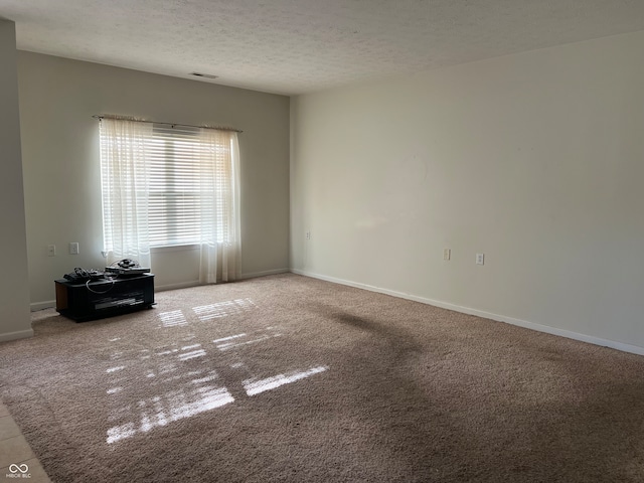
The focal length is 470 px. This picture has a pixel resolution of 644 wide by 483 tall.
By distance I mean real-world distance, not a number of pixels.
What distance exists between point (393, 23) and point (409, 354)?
250 cm

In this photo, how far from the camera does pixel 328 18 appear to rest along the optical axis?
11.2ft

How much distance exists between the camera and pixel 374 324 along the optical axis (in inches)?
171

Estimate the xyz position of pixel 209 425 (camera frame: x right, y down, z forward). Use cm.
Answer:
(-60, 99, 251)

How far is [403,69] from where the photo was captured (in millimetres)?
4910

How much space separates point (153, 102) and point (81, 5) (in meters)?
2.15

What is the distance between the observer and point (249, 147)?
6.30 m

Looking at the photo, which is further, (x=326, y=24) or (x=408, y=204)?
(x=408, y=204)

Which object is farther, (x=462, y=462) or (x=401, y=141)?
(x=401, y=141)

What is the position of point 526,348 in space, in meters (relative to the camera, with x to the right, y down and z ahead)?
(1.64, 0.86, 3.74)

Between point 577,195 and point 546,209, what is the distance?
27 cm

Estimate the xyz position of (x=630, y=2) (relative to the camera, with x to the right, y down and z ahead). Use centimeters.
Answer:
(197, -153, 299)

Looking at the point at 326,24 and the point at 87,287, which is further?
the point at 87,287

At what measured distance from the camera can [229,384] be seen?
9.93 feet

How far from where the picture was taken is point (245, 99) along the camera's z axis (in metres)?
6.18

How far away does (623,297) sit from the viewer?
12.2ft

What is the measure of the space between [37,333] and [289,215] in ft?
12.1

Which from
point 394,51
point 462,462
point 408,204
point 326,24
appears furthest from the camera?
point 408,204

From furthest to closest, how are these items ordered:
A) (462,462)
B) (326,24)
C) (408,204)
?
(408,204)
(326,24)
(462,462)

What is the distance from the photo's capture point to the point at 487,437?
242 centimetres

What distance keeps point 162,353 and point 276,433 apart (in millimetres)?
1503

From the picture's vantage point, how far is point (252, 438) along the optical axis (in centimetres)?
238

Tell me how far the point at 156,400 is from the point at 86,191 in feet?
9.97
